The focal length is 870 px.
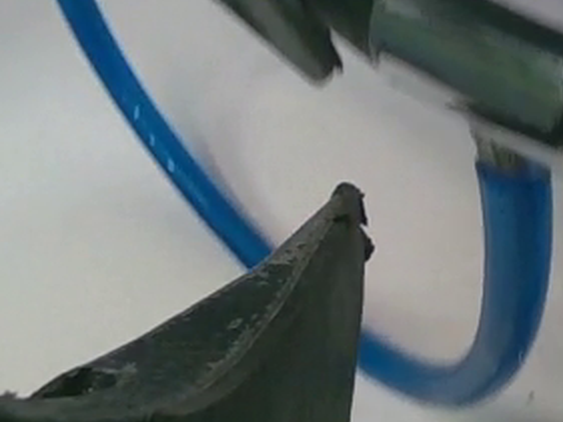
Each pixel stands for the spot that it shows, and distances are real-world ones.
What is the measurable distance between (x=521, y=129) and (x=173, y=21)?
12.66 inches

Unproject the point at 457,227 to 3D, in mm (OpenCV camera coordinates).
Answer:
(65, 6, 316)

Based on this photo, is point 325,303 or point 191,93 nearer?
point 325,303

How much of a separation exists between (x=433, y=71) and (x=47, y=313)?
23.0 centimetres

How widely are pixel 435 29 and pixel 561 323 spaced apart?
0.190 meters

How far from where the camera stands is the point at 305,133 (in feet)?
1.173

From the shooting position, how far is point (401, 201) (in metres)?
0.328

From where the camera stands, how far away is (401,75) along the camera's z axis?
0.131 meters

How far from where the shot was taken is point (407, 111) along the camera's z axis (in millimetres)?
356

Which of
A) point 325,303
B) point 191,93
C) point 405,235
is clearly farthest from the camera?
point 191,93

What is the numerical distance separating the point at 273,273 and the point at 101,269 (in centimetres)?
22.9

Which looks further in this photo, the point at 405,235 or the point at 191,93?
the point at 191,93

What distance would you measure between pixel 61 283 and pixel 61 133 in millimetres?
75

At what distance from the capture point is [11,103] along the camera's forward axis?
0.393 meters

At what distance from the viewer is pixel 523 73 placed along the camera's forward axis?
0.352ft

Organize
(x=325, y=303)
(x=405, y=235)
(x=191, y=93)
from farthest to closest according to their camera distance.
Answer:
(x=191, y=93) → (x=405, y=235) → (x=325, y=303)

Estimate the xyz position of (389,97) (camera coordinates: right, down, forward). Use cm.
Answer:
(4.5, -4.8, 36.1)

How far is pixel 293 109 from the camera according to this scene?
14.41 inches

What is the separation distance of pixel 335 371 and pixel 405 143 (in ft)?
0.771

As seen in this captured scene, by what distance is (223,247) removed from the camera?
0.327 meters

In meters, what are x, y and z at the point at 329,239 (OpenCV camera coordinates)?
(0.007, 0.004, 0.121)

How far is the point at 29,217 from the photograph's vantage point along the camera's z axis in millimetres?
352
